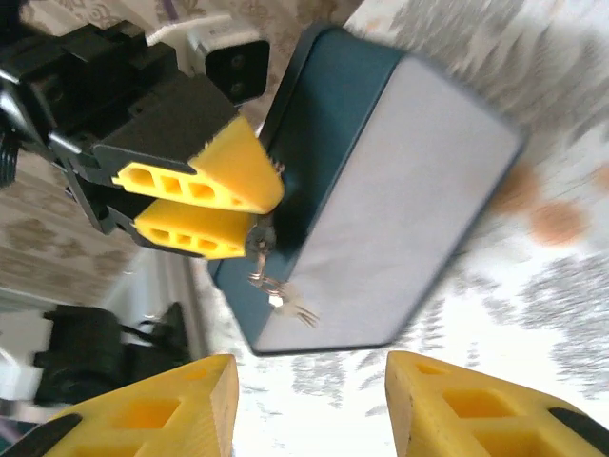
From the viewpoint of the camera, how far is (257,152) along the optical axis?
0.508ft

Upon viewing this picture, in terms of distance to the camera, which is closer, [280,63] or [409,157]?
[409,157]

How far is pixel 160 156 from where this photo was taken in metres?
0.134

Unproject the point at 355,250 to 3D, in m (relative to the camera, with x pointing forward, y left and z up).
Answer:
(0.196, -0.025, -0.012)

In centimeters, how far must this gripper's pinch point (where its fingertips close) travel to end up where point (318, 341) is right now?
13.2

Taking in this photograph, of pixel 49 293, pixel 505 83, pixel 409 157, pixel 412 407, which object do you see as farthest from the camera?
pixel 49 293

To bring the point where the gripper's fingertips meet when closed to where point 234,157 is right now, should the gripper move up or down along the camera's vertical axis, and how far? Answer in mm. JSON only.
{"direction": "up", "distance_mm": 64}

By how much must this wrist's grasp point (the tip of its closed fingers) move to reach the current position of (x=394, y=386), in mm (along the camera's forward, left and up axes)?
(-8, -19, -1)

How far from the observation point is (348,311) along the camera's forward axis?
8.77 inches

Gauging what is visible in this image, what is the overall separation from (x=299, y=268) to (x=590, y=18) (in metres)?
0.283

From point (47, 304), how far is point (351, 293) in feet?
2.195

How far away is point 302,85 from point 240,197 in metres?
0.078

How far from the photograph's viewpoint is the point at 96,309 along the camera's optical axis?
0.374m

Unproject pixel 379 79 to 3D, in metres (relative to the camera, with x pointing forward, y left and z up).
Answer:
(0.155, -0.030, 0.062)

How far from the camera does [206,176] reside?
0.139 metres

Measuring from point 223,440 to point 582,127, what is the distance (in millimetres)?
279

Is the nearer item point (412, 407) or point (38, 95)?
point (412, 407)

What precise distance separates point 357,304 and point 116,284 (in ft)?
1.967

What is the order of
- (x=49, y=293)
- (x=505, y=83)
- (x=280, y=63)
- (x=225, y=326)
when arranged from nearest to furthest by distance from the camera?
(x=505, y=83) → (x=225, y=326) → (x=280, y=63) → (x=49, y=293)

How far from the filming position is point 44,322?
33.9 cm

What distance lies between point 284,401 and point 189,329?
0.188 m

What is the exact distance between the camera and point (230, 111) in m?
0.153

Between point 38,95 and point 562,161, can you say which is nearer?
point 38,95

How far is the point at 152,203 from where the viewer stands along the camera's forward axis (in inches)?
7.06

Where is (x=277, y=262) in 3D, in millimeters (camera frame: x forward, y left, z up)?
(186, 15, -17)

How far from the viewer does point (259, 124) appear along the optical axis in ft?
2.035

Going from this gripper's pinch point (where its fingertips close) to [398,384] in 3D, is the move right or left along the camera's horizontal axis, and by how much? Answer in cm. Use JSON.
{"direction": "right", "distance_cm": 1.9}
